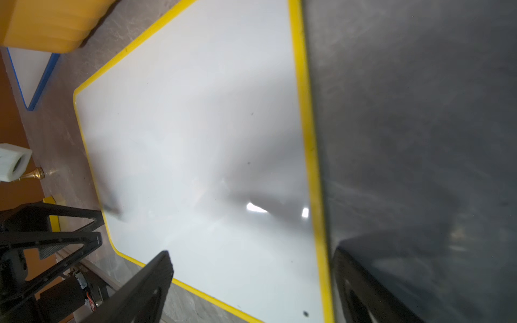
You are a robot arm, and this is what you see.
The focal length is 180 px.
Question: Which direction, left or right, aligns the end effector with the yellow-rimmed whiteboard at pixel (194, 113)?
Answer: left

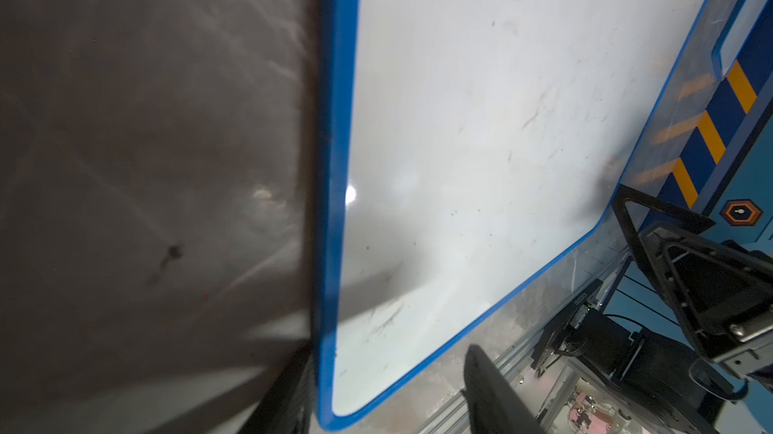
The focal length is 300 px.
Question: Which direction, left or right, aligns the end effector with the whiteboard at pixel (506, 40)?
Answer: right

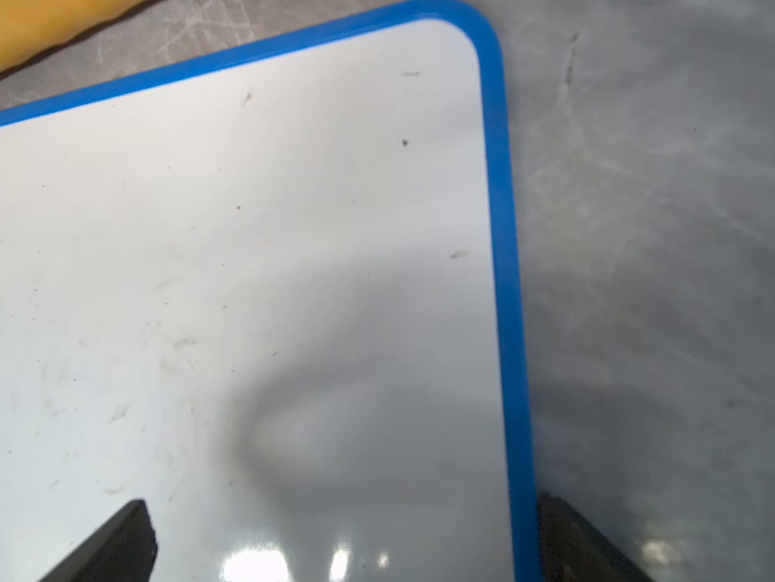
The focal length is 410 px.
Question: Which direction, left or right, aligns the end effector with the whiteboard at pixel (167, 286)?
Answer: left

